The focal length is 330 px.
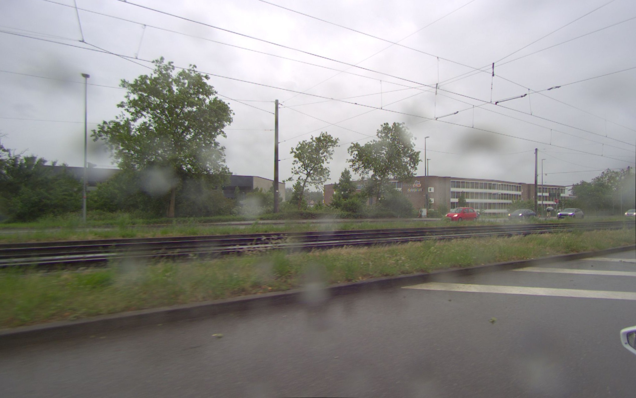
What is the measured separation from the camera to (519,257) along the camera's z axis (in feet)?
26.5

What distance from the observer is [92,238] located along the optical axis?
1066cm

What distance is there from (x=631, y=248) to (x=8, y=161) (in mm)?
42125

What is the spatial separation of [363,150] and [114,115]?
26603mm

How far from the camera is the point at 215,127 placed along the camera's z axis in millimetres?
28404

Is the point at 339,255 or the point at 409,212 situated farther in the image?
the point at 409,212

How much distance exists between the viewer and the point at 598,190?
72546mm

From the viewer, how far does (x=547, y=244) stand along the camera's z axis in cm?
958

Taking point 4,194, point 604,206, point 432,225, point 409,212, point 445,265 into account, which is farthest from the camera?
point 604,206

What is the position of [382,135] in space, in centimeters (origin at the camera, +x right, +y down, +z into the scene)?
(753, -775, 3981)

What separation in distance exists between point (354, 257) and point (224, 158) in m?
24.3

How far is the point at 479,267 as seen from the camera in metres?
7.11

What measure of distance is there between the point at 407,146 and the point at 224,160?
2200 cm

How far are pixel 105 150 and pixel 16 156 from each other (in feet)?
26.7

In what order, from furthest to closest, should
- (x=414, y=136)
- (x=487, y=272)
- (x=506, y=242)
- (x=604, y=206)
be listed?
1. (x=604, y=206)
2. (x=414, y=136)
3. (x=506, y=242)
4. (x=487, y=272)

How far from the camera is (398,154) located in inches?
1443

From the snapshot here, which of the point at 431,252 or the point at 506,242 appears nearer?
the point at 431,252

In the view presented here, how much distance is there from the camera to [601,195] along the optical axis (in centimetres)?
7227

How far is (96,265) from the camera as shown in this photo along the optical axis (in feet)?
24.7

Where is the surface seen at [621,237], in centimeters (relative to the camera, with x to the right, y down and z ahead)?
(1112, 130, 1206)

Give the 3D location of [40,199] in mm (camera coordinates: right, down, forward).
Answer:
(-24973, -152, 29148)

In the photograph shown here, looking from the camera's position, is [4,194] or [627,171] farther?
[627,171]

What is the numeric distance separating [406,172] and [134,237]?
109ft
